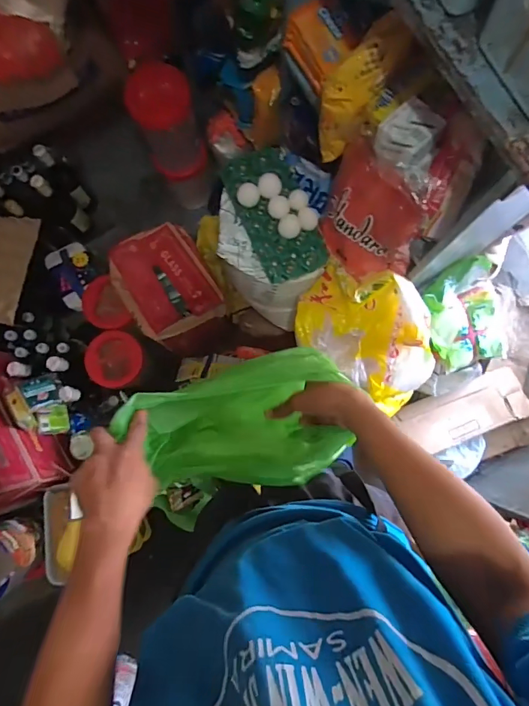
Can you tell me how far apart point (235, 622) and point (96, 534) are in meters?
0.16

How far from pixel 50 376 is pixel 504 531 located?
1.05 m

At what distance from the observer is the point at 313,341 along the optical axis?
0.90 metres

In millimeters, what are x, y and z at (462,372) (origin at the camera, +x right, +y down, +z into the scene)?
(570, 56, 1178)

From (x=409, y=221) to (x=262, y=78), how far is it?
54.6cm

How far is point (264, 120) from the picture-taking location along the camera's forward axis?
3.496ft

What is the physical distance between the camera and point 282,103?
1.00m

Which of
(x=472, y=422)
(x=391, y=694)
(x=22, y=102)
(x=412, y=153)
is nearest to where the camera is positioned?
(x=391, y=694)

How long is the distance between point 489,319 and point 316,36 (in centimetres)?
79.4

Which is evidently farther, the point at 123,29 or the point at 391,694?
the point at 123,29

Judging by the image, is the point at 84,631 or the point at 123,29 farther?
the point at 123,29

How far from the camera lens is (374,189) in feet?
2.44

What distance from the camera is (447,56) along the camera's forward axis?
1.665 ft

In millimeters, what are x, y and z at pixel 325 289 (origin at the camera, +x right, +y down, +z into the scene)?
(136, -143, 911)

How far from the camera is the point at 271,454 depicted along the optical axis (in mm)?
550

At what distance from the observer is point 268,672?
0.25 metres

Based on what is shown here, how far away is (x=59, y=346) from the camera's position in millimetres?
1219

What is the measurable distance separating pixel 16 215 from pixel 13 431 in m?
0.61

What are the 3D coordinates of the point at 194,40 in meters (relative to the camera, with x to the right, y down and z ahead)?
(-0.194, -0.861, 1.125)

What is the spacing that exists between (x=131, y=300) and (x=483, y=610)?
0.97 meters

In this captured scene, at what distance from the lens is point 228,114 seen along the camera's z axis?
4.066 feet

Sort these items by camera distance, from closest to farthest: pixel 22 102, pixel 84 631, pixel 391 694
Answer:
pixel 391 694, pixel 84 631, pixel 22 102

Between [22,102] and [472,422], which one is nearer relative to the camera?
[22,102]
